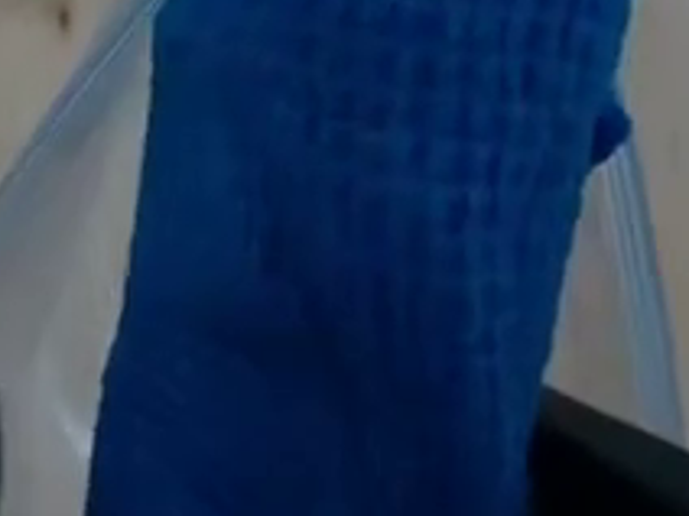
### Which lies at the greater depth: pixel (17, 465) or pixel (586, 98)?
Pixel (17, 465).

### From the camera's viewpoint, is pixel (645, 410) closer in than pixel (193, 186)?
Nope.

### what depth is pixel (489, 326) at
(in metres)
0.091 metres.

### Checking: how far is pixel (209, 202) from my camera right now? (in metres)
0.093 metres.

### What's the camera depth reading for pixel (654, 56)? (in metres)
0.370 metres.

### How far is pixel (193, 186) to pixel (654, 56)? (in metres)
0.304 metres.

